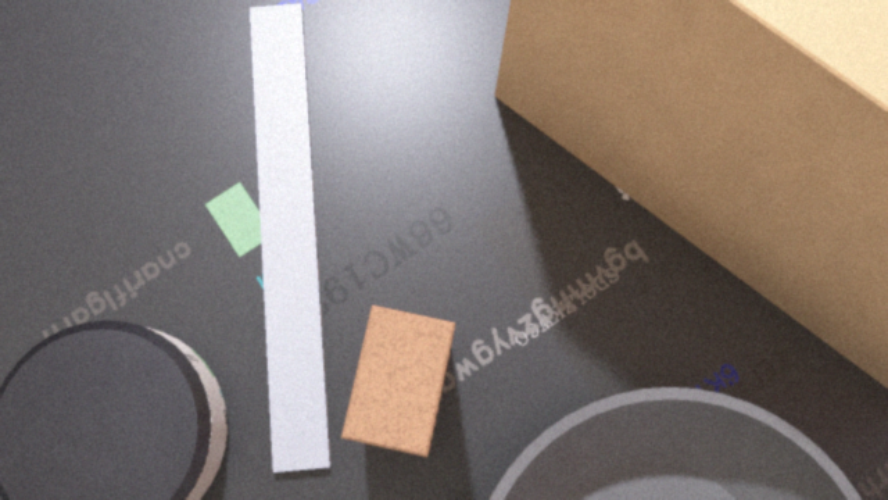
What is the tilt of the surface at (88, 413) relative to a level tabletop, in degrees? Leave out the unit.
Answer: 0
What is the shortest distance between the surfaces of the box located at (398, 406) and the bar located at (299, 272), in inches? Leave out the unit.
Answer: 0.6
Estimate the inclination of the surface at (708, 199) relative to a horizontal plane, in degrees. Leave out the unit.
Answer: 90
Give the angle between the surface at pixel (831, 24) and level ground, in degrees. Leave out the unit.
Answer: 0
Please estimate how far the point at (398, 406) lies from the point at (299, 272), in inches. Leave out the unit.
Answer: 4.4
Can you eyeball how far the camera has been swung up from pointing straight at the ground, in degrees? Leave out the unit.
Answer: 11
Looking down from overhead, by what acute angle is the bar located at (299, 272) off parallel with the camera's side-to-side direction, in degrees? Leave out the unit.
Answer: 85
